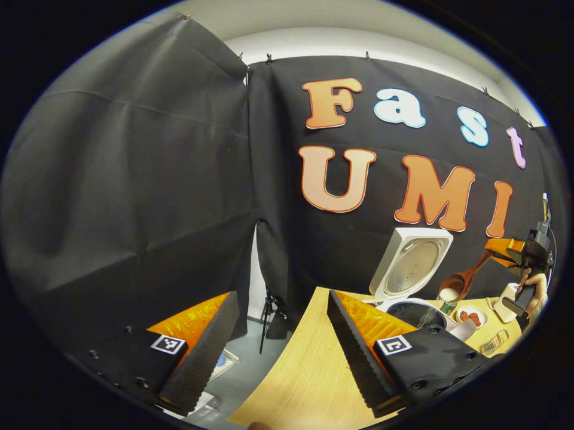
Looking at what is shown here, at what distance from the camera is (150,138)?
348 millimetres

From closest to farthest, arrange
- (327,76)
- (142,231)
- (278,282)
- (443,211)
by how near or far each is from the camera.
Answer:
(142,231), (443,211), (327,76), (278,282)

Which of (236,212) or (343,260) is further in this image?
(343,260)

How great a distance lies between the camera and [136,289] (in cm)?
30.7

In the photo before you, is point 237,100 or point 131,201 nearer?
point 131,201

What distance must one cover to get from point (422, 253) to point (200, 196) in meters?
0.66

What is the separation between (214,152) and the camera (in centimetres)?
60.6

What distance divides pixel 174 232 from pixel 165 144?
271mm

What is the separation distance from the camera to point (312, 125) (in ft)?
2.47

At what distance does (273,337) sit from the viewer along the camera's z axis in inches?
43.44

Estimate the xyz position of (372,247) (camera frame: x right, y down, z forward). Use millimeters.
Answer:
(369, 157, 749)

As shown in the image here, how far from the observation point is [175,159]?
0.44m

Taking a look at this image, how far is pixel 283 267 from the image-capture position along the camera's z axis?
1.03 m

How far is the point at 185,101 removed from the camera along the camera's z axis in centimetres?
43.7

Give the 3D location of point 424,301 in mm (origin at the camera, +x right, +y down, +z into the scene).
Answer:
(419, 296, 409)

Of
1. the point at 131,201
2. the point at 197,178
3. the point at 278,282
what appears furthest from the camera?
the point at 278,282

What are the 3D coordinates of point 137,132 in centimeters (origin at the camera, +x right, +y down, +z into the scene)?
(-35.0, -22.4, 30.7)

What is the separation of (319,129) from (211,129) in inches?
17.67

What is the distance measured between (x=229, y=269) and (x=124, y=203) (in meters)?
0.54

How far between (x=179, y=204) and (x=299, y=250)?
26.57 inches

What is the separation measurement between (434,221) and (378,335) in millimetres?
766

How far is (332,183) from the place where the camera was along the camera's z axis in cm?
77.9

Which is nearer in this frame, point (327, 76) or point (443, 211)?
point (443, 211)
